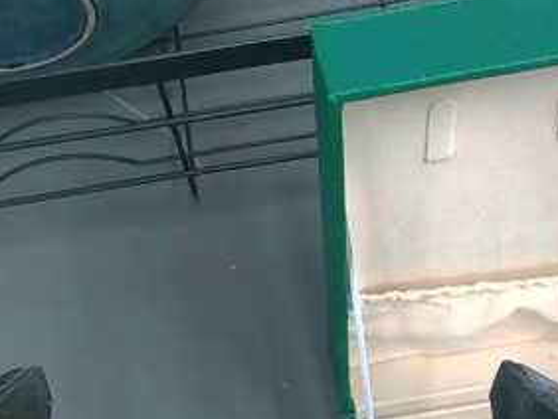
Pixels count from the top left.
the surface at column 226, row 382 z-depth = 37 cm.
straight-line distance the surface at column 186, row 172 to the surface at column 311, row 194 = 7 cm.
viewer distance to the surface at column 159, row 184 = 42 cm.
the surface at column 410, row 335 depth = 29 cm.
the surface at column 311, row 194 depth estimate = 42 cm.
